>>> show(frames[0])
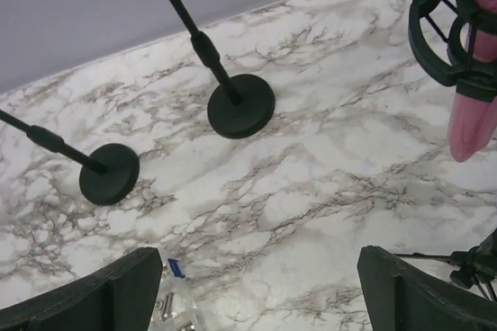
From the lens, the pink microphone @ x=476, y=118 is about 23 cm away.
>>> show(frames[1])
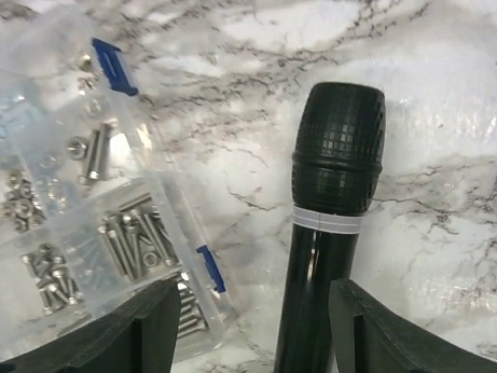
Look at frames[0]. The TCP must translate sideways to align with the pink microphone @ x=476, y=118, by 14 cm to the right.
